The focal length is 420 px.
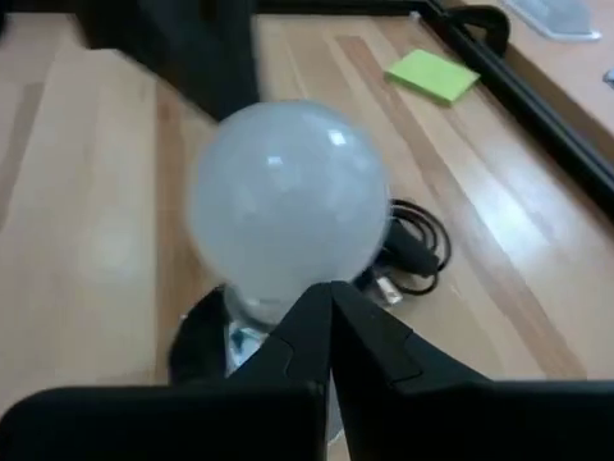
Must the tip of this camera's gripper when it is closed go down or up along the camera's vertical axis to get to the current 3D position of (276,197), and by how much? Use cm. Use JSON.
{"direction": "up", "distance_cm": 2.8}

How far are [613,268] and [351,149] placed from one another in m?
0.268

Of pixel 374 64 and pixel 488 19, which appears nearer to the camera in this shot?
pixel 374 64

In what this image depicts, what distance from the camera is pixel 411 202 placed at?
306 millimetres

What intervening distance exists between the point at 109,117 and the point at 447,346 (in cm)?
30.0

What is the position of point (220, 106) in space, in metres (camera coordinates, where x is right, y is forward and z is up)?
(-0.030, 0.144, 0.042)

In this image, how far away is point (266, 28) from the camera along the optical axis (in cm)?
46.8

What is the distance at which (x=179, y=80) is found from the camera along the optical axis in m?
0.146

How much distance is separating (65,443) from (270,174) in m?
0.084

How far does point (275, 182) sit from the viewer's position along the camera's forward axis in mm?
111

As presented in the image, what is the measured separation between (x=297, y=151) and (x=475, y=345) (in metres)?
0.182

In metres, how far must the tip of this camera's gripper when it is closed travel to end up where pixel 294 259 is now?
0.018

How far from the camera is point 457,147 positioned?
363 mm

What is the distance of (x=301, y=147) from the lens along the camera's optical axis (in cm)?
11.5

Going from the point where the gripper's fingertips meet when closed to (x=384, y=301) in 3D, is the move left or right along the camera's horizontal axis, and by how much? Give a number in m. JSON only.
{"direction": "right", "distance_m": 0.037}

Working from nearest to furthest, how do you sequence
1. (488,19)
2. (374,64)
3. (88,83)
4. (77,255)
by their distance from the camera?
1. (77,255)
2. (88,83)
3. (374,64)
4. (488,19)

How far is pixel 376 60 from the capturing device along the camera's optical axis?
450 mm

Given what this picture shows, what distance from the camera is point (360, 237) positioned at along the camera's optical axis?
0.119 m

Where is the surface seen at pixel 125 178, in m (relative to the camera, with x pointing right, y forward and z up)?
(-0.127, 0.292, 0.036)

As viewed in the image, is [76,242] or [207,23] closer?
[207,23]

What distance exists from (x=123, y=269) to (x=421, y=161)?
238 millimetres

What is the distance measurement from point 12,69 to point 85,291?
0.256 metres

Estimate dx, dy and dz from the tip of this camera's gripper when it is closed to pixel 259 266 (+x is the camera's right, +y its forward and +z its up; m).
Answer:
(-0.022, 0.007, 0.009)

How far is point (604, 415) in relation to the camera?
0.037m

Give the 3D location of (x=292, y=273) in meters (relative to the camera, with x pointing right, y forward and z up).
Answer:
(-0.004, 0.117, -0.012)

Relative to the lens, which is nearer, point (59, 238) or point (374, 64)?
point (59, 238)

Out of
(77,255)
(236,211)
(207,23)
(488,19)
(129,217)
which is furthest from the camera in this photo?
(488,19)
